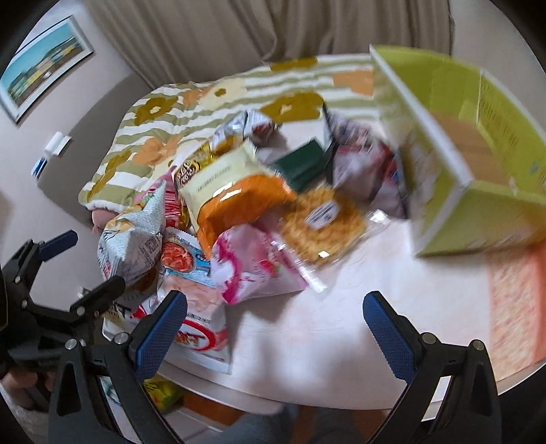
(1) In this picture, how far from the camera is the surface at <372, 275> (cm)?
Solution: roughly 18.5cm
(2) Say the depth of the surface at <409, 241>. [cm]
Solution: roughly 18.5cm
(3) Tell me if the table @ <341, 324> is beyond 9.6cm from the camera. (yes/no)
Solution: yes
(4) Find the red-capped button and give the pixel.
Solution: I don't see a red-capped button.
